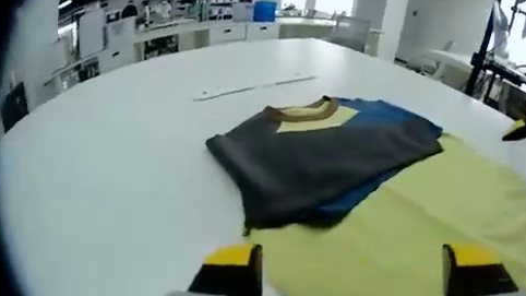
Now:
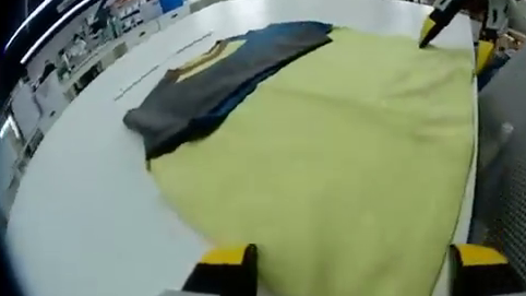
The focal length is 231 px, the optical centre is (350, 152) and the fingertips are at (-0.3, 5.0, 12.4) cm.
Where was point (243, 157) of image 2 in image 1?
[369, 273]
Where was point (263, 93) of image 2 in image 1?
[383, 195]
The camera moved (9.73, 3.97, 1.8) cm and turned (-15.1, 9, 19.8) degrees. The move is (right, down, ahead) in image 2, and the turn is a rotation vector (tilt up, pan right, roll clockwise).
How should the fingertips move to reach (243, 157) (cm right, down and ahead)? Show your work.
Same point in image 1: (369, 273)
Lens distortion: too large to triangulate
Estimated depth: about 16.9 cm
Right of the camera: about -8.4 cm
Down from the camera: about 0.5 cm
Offset = (right, down, depth) - fingertips = (-8.4, 0.5, 16.9) - (-0.3, 5.0, 12.4) = (-8.1, -4.5, 4.5) cm
Would the fingertips close on that exact spot? no
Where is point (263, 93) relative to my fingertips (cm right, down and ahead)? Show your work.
Same point in image 1: (383, 195)
Lens distortion: too large to triangulate
Estimated depth: about 23.1 cm
Right of the camera: about -9.4 cm
Down from the camera: about -6.3 cm
Offset = (right, down, depth) - fingertips = (-9.4, -6.3, 23.1) - (-0.3, 5.0, 12.4) = (-9.1, -11.3, 10.7) cm
Would the fingertips close on that exact spot? no
